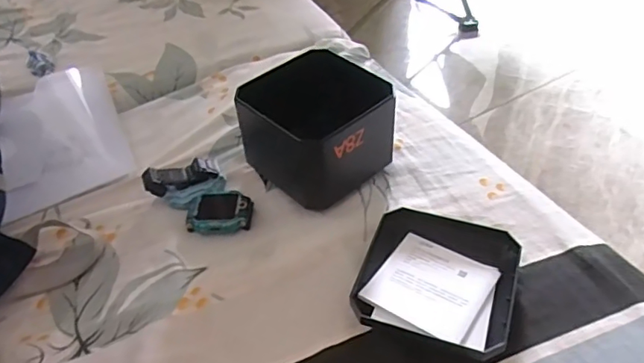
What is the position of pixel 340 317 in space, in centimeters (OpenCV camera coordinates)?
(1.3, 9.7, 38.5)

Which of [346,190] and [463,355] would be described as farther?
[346,190]

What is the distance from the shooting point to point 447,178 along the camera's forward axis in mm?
480

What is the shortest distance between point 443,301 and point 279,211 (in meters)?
0.162

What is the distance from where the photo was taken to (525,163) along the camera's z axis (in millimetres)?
1075

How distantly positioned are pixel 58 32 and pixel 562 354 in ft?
2.355

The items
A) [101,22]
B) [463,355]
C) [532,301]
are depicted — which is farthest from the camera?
[101,22]

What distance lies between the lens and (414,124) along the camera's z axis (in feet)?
1.787

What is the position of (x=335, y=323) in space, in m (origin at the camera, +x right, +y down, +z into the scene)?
(0.010, 0.101, 0.382)

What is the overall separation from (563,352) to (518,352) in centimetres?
2.9

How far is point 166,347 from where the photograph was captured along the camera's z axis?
374 mm

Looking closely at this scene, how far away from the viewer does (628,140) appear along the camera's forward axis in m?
1.081

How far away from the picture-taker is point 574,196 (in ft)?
3.272

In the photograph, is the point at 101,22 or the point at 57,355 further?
the point at 101,22

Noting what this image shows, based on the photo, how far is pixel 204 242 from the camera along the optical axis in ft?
1.471

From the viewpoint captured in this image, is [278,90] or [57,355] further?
[278,90]

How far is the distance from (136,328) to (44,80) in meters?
0.385

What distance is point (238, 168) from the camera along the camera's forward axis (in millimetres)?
503

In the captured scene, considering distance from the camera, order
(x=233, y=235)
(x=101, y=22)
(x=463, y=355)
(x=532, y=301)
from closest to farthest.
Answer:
(x=463, y=355) → (x=532, y=301) → (x=233, y=235) → (x=101, y=22)

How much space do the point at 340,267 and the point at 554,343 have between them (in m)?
0.157

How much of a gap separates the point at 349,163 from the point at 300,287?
4.31 inches

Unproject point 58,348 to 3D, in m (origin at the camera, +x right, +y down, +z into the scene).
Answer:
(-0.188, 0.119, 0.384)

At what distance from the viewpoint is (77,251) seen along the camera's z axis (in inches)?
17.72
